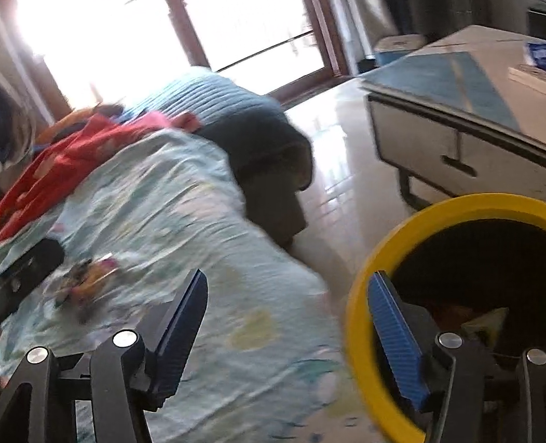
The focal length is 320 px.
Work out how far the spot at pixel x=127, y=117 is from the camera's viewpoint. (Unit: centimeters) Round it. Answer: 116 centimeters
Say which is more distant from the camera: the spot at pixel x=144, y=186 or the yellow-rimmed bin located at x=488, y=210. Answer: the spot at pixel x=144, y=186
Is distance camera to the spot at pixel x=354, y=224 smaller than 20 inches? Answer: no
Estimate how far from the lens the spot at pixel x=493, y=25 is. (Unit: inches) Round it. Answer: 59 inches
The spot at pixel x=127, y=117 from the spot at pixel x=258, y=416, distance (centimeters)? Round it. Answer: 127 centimeters
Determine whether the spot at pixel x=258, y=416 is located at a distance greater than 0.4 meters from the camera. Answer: no
